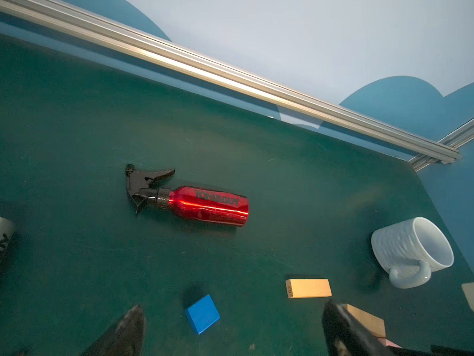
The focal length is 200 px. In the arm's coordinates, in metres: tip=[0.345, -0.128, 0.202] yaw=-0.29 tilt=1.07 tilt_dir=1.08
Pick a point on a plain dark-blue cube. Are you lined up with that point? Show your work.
Plain dark-blue cube: at (202, 314)
Spot straight below the gripper: (178, 323)
Gap right in the image ≈ 0.023 m
Gap up in the image ≈ 0.008 m
Image right, in the arm's axes = (cos(yaw), sin(yaw)) = (cos(-0.29), sin(-0.29)) = (0.958, -0.286)
Image up, in the arm's axes = (-sin(yaw), cos(yaw)) = (0.286, 0.958)
Move = gap right · image right + gap up · image up = 0.023 · (0.958, -0.286) + 0.008 · (0.286, 0.958) = (0.024, 0.001) m
Goal = tip + move = (0.345, -0.128) + (0.024, 0.001) = (0.369, -0.127) m
Distance to move = √(0.024² + 0.001²) = 0.024 m
Lined up (within 0.02 m)? 0.024 ≥ 0.02, so no
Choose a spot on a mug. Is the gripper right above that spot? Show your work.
Mug: at (412, 249)
Spot straight below the gripper: (178, 323)
Gap right in the image ≈ 0.379 m
Gap up in the image ≈ 0.103 m
Image right, in the arm's axes = (cos(yaw), sin(yaw)) = (cos(-0.29), sin(-0.29)) = (0.958, -0.286)
Image up, in the arm's axes = (-sin(yaw), cos(yaw)) = (0.286, 0.958)
Move = gap right · image right + gap up · image up = 0.379 · (0.958, -0.286) + 0.103 · (0.286, 0.958) = (0.393, -0.010) m
Goal = tip + move = (0.345, -0.128) + (0.393, -0.010) = (0.738, -0.138) m
Distance to move = √(0.393² + (-0.010)²) = 0.393 m
Lined up (within 0.02 m)? 0.393 ≥ 0.02, so no
